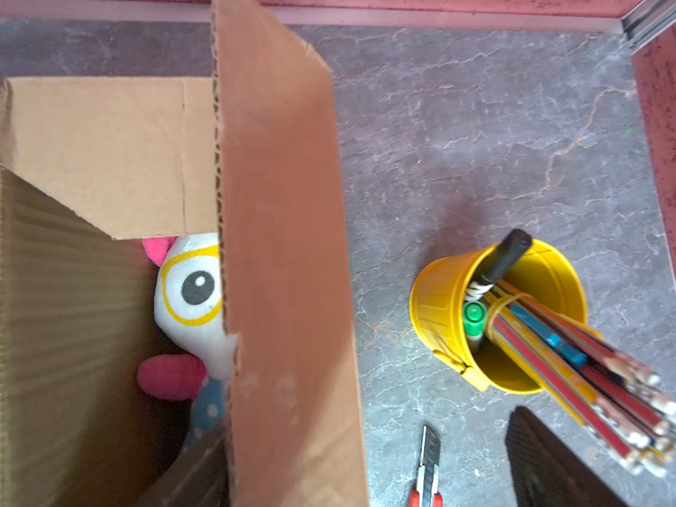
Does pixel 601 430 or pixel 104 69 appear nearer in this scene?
pixel 601 430

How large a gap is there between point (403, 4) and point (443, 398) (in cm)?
39.8

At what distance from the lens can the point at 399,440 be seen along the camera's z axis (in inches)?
11.66

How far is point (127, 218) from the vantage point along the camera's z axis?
0.14m

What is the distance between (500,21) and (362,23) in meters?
0.17

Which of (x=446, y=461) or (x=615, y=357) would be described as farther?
(x=446, y=461)

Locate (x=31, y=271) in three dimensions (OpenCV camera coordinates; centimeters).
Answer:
(-12.4, 0.7, 14.6)

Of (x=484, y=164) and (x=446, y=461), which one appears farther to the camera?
(x=484, y=164)

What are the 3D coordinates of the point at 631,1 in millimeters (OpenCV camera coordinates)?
(370, -298, 356)

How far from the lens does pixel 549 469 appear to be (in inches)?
2.68

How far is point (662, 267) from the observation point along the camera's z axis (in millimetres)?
328

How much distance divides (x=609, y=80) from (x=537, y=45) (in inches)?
3.88

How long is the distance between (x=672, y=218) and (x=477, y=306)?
1.376 ft

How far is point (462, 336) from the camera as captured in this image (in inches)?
7.54

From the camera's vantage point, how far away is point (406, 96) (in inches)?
13.00

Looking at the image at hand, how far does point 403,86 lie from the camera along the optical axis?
1.085 feet

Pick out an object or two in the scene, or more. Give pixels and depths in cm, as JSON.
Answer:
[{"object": "white plush toy", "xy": [192, 295], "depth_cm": 22.1}]

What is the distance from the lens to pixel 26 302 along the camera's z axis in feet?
0.47
